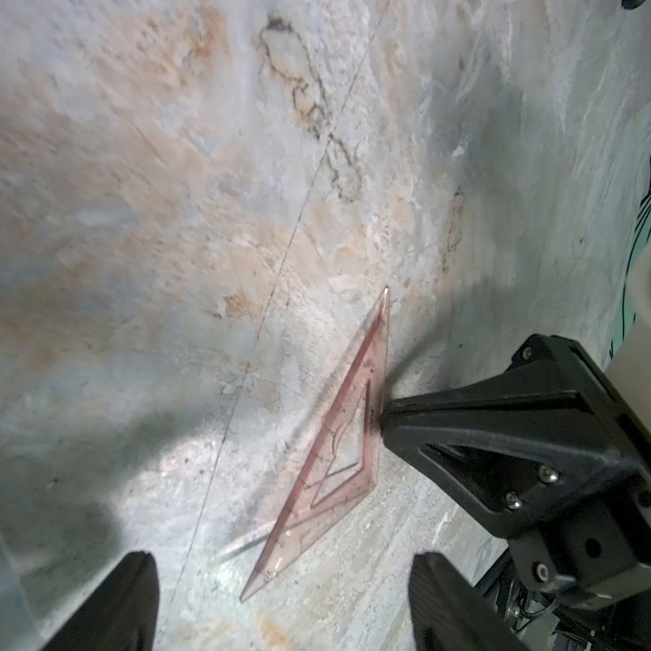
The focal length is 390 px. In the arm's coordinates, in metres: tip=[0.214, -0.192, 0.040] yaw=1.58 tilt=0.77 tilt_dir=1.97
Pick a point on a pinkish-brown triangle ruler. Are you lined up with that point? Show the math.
Pinkish-brown triangle ruler: at (312, 510)
Going straight down, the gripper lands at: (210, 509)
Error right in the image ≈ 0.047 m
Error up in the image ≈ -0.020 m
Image right, in the arm's axes = (cos(yaw), sin(yaw)) = (cos(1.58), sin(1.58)) = (-0.009, 1.000)
Image up, in the arm's axes = (-sin(yaw), cos(yaw)) = (-1.000, -0.009)
Move = error right × image right + error up × image up = 0.047 × (-0.009, 1.000) + (-0.020) × (-1.000, -0.009) = (0.020, 0.047) m
Goal = tip + move = (0.214, -0.192) + (0.020, 0.047) = (0.234, -0.145) m
Length of the move = √(0.020² + 0.047²) = 0.051 m
Lined up (within 0.02 m)? 0.051 ≥ 0.02, so no
